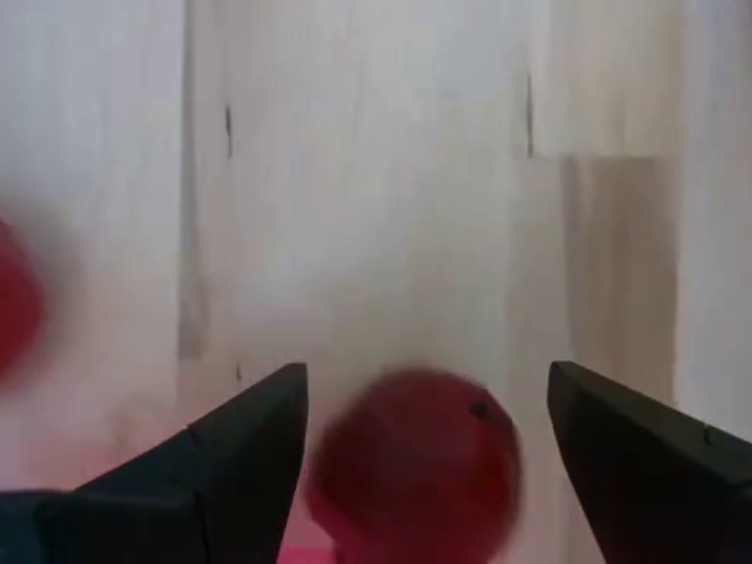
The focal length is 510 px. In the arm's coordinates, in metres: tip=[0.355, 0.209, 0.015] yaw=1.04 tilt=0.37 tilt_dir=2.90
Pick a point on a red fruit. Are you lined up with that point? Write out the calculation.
Red fruit: pixel (412, 480)
Where the gripper would land: (439, 359)
Gap right in the picture ≈ -0.006 m
Gap up in the picture ≈ -0.025 m
Picture right, in the arm's axes = (cos(yaw), sin(yaw)) = (cos(1.04), sin(1.04)) = (0.506, 0.862)
Picture up, in the arm's axes = (-sin(yaw), cos(yaw)) = (-0.862, 0.506)
Move = gap right × picture right + gap up × picture up = -0.006 × (0.506, 0.862) + (-0.025) × (-0.862, 0.506) = (0.019, -0.018) m
Target = tip + move = (0.355, 0.209) + (0.019, -0.018) = (0.374, 0.191) m
Distance to move = √(0.019² + (-0.018)²) = 0.026 m
Lined up (within 0.02 m)? 0.026 ≥ 0.02, so no
